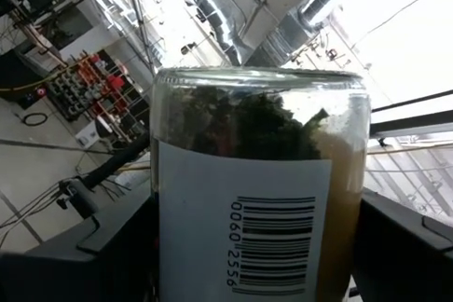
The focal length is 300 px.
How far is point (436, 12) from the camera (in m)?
2.087
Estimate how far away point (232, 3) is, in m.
3.743
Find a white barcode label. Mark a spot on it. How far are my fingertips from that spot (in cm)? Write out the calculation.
Where the fingertips would meet: at (248, 190), depth ≈ 11.0 cm
White barcode label: at (269, 237), depth ≈ 6.9 cm
Forward = object depth − fingertip depth = 6.9 − 11.0 = -4.1 cm
Right of the fingertips ≈ 0.1 cm
Down from the fingertips ≈ 0.4 cm
Straight-line distance = √(forward² + right² + down²) = √((-4.1)² + 0.1² + 0.4²) = 4.1 cm
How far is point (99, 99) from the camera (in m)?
4.455
